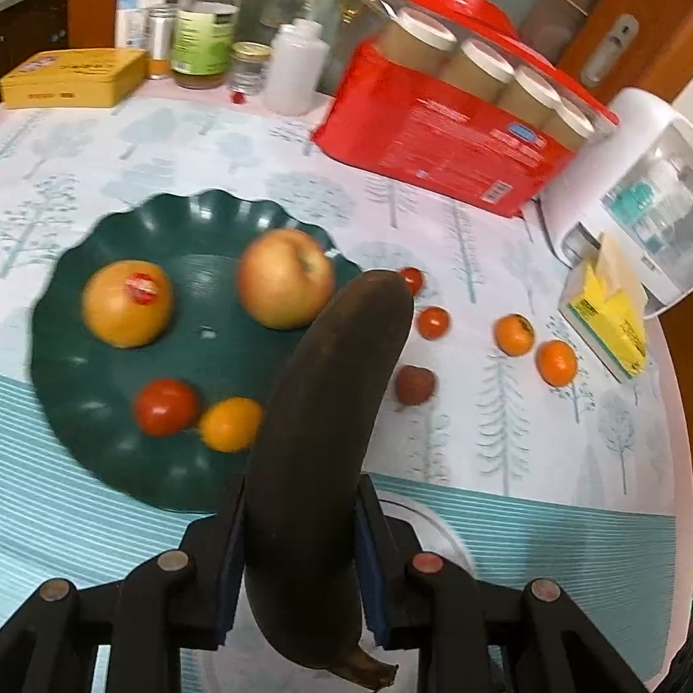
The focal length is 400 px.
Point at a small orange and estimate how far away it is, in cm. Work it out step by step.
Pixel: (231, 424)
Edge pixels: (218, 451), (238, 397)
Apparent size = √((238 − 218)² + (451 − 397)²) = 58 px
Physical size ≈ 3.2 cm
Distance from the camera = focal length × physical size / apparent size = 400 × 3.2 / 58 = 22.1 cm
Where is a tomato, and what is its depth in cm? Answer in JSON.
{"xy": [165, 406], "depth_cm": 21.2}
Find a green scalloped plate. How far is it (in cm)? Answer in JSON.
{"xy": [83, 363], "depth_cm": 22.9}
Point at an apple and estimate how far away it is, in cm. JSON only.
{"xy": [286, 286], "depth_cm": 23.1}
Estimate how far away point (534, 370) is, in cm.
33.9
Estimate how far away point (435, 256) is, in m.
0.360
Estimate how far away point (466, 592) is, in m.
0.066
